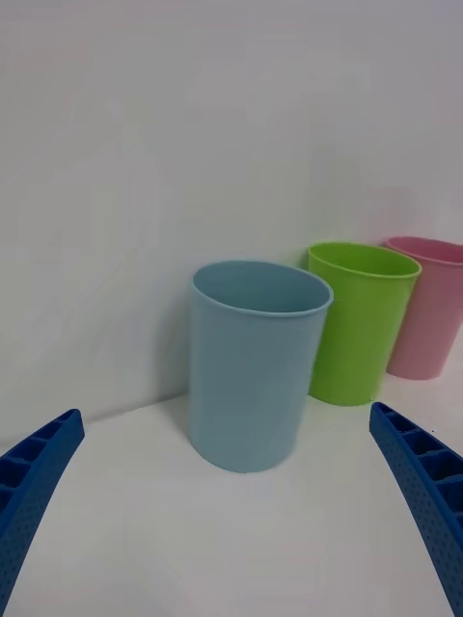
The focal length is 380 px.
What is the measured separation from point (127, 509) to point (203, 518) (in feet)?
0.271

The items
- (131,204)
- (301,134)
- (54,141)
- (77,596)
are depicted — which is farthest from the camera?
(301,134)

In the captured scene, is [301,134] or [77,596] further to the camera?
[301,134]

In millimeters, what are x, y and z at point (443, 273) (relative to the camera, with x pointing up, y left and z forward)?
(57, -329, 582)

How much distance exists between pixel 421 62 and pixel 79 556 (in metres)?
0.799

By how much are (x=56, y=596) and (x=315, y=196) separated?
1.867 ft

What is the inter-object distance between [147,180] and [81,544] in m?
0.393

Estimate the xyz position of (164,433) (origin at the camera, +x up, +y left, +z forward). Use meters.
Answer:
(-0.167, 0.089, 0.514)

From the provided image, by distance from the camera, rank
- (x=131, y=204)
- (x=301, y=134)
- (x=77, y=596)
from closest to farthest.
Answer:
1. (x=77, y=596)
2. (x=131, y=204)
3. (x=301, y=134)

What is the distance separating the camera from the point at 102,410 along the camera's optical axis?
0.531 m

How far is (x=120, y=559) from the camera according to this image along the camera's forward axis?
362 millimetres

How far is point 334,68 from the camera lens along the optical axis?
20.20 inches

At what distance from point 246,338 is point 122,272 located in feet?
0.619

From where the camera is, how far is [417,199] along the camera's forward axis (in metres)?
0.702

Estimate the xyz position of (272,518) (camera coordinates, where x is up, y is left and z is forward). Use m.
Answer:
(-0.227, -0.046, 0.411)

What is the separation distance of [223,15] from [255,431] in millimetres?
470

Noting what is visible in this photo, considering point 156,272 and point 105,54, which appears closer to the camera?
point 105,54

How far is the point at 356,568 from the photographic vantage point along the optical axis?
14.33 inches

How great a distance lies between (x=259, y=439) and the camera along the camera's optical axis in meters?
0.444

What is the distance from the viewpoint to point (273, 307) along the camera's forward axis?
0.528 meters

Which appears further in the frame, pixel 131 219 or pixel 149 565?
pixel 131 219

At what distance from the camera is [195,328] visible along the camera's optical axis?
423mm

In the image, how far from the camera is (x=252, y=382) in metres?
0.405
